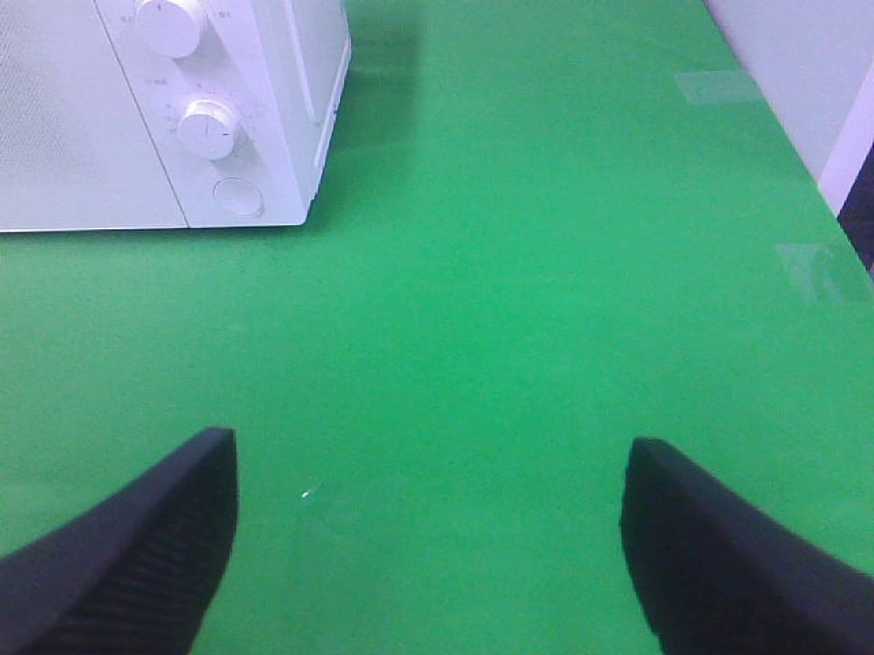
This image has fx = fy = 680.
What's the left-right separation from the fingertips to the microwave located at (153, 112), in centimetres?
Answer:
left: 18 cm
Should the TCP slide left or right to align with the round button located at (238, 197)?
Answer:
left
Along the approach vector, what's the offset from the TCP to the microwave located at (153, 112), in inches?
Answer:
14 in
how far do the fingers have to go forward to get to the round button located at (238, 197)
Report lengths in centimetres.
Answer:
40 cm
